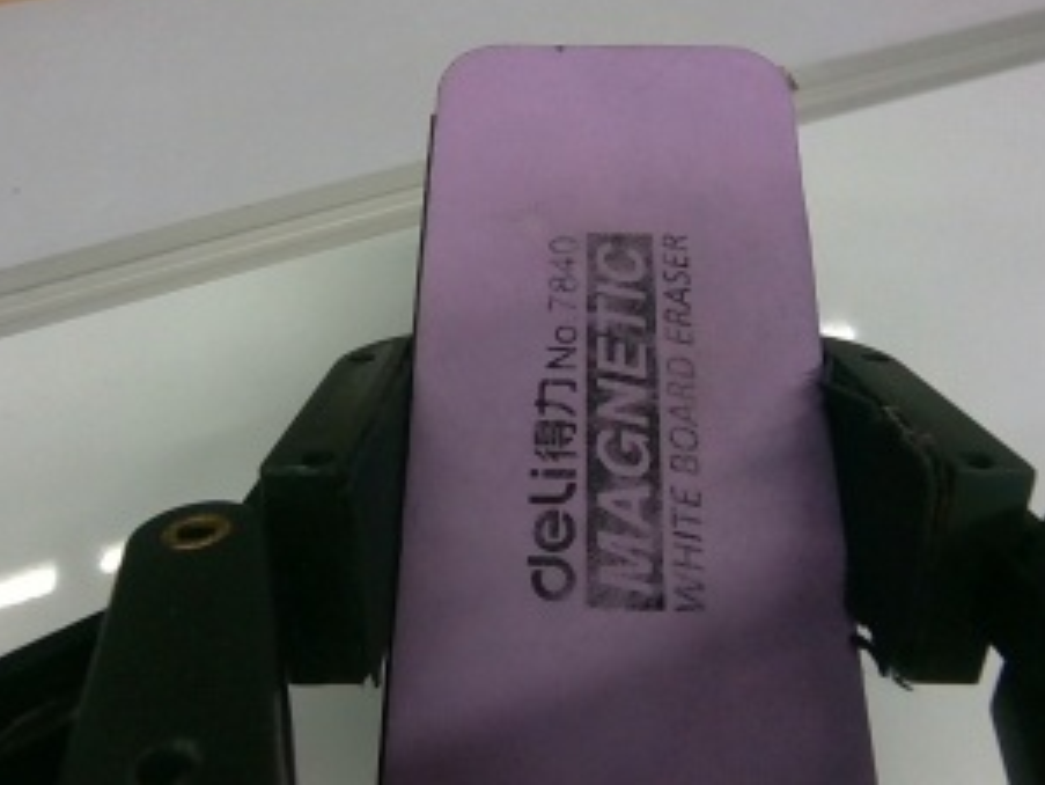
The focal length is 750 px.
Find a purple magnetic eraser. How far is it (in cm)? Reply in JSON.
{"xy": [623, 620], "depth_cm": 7.4}
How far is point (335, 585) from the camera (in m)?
0.068
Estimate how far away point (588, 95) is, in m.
0.096
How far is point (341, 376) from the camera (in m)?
0.083
